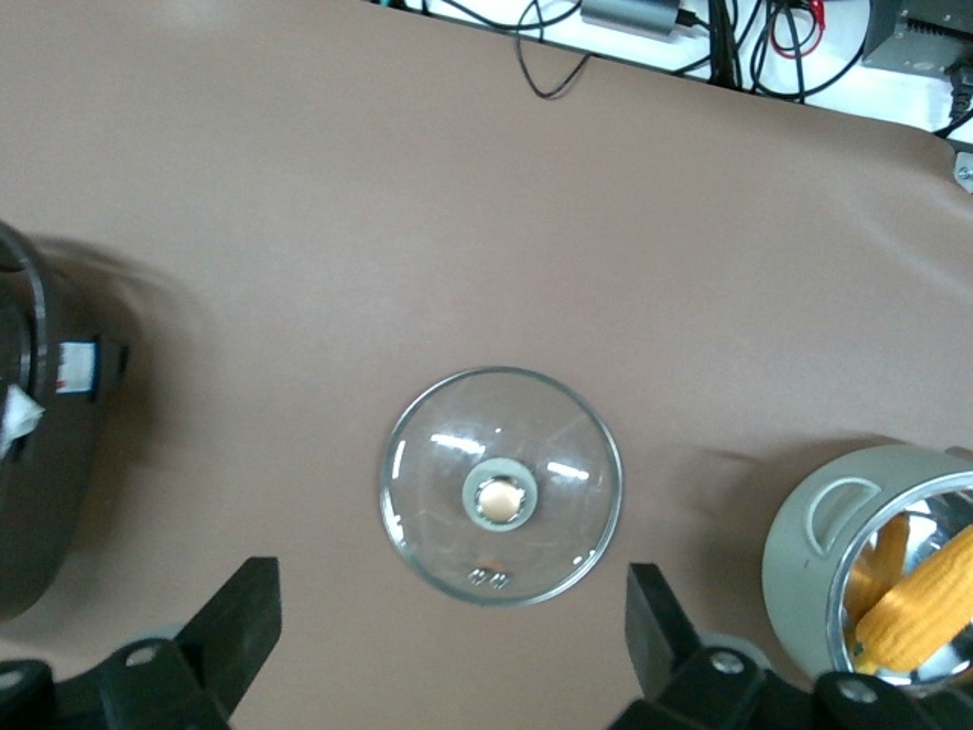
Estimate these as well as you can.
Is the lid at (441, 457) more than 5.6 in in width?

Yes

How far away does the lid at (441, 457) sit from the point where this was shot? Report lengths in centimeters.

~59.3 cm

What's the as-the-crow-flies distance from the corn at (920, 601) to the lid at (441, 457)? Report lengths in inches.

~17.2 in

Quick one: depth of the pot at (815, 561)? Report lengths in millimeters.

~474 mm

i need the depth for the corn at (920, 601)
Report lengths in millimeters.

~490 mm

